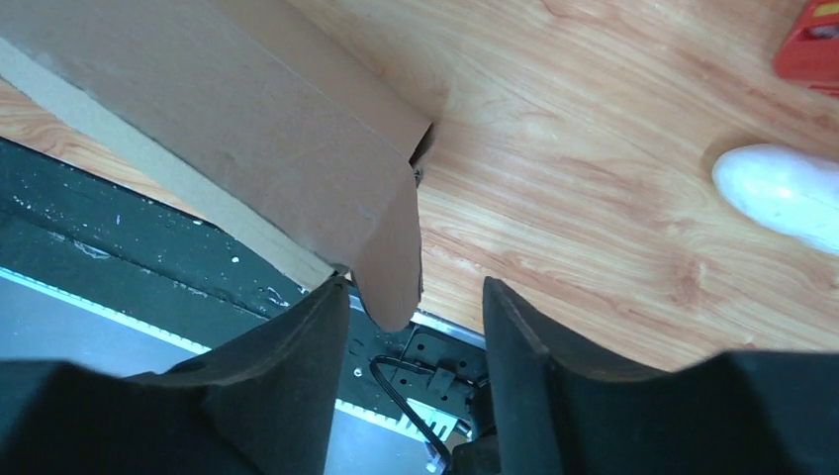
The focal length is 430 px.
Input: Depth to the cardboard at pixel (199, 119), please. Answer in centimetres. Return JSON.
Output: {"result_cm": 14.7}
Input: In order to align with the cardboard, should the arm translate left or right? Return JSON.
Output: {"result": "left"}
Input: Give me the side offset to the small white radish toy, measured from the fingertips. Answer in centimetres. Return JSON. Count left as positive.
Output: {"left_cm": -24.0}
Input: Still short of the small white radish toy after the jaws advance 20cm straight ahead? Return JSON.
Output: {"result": false}
